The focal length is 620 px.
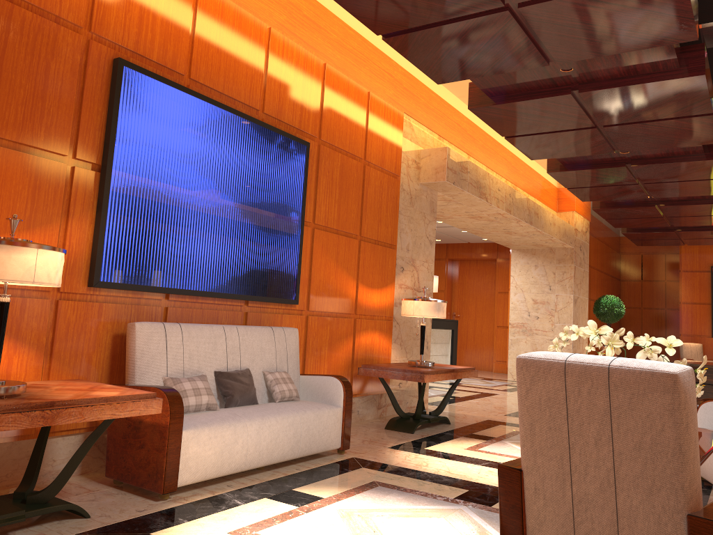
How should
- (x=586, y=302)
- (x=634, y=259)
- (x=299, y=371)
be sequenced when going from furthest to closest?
(x=634, y=259), (x=586, y=302), (x=299, y=371)

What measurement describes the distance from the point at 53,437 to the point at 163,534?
3.89ft

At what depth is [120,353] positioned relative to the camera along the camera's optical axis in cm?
393

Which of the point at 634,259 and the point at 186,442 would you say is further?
the point at 634,259

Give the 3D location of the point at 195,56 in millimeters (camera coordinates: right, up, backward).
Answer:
(-1175, 1361, -4498)

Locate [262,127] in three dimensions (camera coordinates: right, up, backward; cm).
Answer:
(-76, 94, -503)

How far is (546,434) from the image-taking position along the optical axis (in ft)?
6.51

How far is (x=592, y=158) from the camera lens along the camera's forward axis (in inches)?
327

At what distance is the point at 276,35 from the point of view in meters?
5.27

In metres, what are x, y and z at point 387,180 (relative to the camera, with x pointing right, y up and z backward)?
(0.34, 0.69, -6.82)

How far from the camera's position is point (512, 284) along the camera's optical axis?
514 inches

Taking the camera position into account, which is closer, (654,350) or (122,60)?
(654,350)

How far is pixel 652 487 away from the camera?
1.72 m

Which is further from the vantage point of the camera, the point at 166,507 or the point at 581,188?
the point at 581,188

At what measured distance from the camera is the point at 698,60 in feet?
17.4

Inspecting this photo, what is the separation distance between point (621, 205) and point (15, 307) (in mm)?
10099

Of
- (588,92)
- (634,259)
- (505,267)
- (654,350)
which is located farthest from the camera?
(634,259)

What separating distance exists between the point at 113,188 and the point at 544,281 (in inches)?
410

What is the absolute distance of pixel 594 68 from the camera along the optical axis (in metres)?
5.50

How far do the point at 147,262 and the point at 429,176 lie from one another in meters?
4.23

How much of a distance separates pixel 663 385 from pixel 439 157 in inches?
234

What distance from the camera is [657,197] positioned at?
32.7 feet

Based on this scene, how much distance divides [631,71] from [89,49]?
14.6 feet
